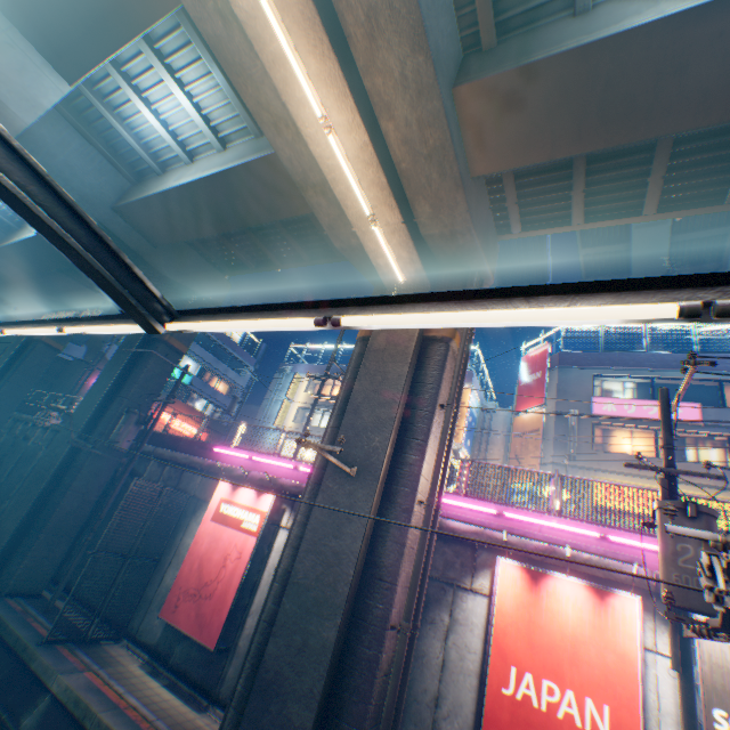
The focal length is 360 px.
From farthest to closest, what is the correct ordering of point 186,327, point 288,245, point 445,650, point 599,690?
point 288,245, point 445,650, point 599,690, point 186,327

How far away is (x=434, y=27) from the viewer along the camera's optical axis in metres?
6.79

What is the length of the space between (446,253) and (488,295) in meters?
9.27

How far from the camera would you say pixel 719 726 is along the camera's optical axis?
19.8 feet

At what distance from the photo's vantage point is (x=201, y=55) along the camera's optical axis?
9.86 metres

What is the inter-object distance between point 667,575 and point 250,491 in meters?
11.1

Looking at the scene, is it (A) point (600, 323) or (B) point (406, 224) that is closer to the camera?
(A) point (600, 323)

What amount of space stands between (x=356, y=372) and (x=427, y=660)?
7.43 meters

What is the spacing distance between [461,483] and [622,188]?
9607mm

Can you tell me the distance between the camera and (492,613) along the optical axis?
8.08 metres

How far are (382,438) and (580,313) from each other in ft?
24.3

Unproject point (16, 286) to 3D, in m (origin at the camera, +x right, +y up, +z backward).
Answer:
(-22.32, 5.00, -23.38)

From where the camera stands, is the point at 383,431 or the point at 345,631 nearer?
the point at 345,631

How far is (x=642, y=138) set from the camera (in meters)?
7.59

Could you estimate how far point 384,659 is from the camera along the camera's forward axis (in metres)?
7.40

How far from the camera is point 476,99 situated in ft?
25.7

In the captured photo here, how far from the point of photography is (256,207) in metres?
12.4

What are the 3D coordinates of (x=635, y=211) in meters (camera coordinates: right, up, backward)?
(7.91, 4.48, -10.66)

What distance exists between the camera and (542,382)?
2258 cm

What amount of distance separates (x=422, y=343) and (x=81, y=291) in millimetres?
26566

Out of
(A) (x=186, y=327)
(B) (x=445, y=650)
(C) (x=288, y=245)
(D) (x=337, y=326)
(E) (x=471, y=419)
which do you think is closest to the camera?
(D) (x=337, y=326)

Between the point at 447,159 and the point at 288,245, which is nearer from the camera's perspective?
the point at 447,159

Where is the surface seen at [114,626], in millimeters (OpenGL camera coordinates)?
(-8772, -9172, -12789)
